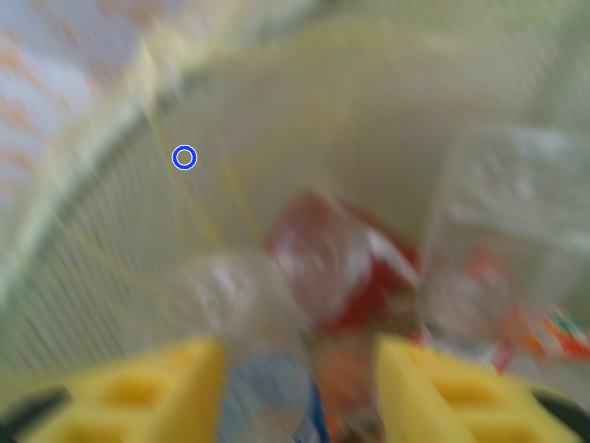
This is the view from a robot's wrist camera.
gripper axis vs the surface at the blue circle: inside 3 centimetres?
no
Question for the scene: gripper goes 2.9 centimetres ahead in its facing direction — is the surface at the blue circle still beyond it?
yes
